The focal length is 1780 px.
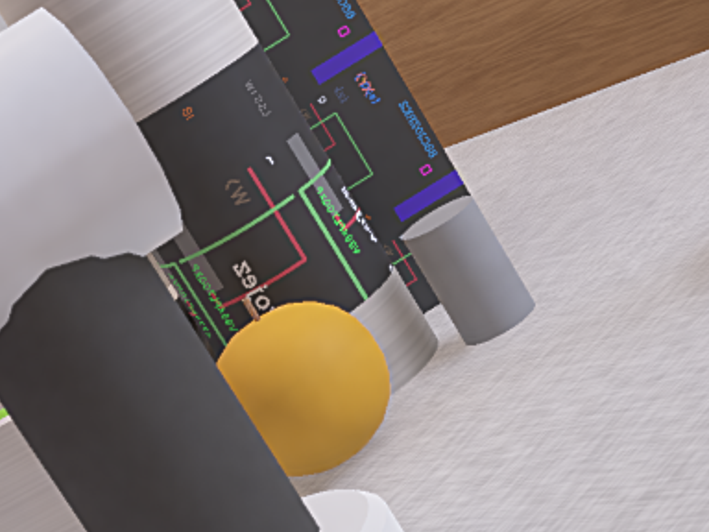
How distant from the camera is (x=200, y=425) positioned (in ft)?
1.66

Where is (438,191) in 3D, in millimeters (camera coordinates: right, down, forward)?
(40, -35, 844)

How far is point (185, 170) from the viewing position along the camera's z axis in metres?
0.73

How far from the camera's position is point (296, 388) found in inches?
26.63

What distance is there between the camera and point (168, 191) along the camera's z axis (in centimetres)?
49.8

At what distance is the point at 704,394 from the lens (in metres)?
0.57

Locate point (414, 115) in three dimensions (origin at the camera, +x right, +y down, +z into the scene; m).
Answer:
(0.028, -0.071, 0.837)

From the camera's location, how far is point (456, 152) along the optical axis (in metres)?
1.19

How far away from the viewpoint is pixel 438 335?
0.80 m

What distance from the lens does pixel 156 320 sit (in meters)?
0.51

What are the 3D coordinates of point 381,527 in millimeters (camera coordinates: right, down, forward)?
(8, 77, 522)

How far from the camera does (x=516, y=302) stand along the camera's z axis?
75.1 centimetres
